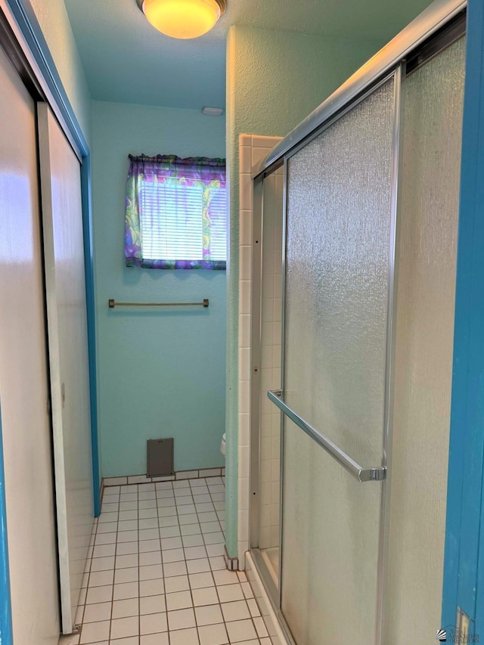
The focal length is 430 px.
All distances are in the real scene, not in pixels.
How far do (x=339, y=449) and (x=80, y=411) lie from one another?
4.62 ft

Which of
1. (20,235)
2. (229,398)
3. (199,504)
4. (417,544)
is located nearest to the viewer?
(417,544)

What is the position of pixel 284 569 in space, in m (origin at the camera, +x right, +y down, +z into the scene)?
(0.16, 0.93, 1.64)

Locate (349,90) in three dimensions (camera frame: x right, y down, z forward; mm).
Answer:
(257, -558, 1044)

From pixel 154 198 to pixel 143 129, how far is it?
0.42 metres

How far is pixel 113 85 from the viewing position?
2402mm

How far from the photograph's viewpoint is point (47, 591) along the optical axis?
1419 mm

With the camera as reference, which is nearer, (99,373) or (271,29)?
(271,29)

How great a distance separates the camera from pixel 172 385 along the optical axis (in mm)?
2924

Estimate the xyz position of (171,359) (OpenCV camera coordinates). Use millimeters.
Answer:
(-473, 248, 2906)

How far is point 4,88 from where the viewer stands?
1.06 m

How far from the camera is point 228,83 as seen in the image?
1906 mm

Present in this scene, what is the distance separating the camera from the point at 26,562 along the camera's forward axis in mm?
1146

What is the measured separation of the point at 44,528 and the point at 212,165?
224cm

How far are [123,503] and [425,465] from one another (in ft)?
7.40

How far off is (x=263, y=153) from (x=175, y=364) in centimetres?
153

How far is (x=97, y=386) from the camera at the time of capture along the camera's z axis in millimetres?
2744

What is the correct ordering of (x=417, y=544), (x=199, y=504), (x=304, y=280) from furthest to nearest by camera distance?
(x=199, y=504)
(x=304, y=280)
(x=417, y=544)

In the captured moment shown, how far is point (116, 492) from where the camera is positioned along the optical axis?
2799 millimetres

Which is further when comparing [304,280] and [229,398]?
[229,398]

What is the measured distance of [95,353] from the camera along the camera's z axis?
2.56 metres

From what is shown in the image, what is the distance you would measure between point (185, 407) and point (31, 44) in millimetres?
2251

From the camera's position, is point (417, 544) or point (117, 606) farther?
point (117, 606)
